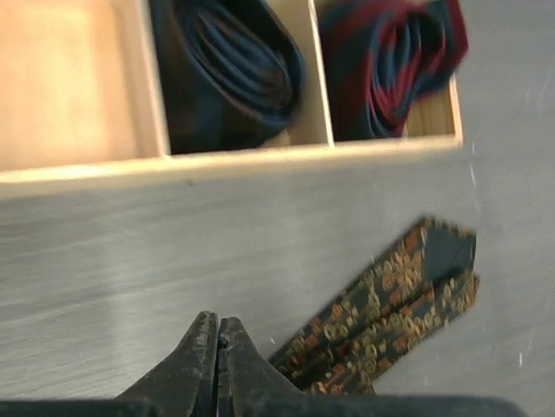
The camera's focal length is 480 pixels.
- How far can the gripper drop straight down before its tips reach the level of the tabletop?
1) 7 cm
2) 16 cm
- 2)
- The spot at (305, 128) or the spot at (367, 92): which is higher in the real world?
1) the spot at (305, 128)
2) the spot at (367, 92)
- 2)
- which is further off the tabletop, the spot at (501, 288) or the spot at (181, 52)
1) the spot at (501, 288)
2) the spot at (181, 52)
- 2)
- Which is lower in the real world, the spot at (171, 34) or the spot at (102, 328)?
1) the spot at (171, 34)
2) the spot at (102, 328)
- 2)
